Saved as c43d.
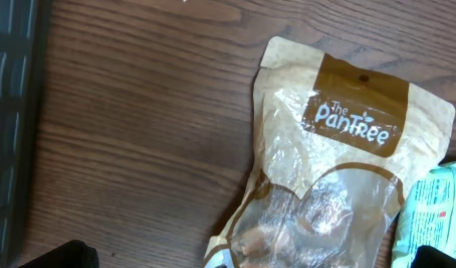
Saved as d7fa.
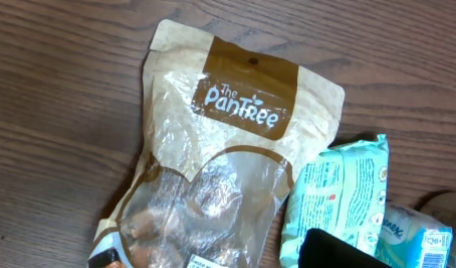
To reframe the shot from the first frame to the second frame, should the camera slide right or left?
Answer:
Right.
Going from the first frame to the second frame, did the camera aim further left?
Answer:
No.
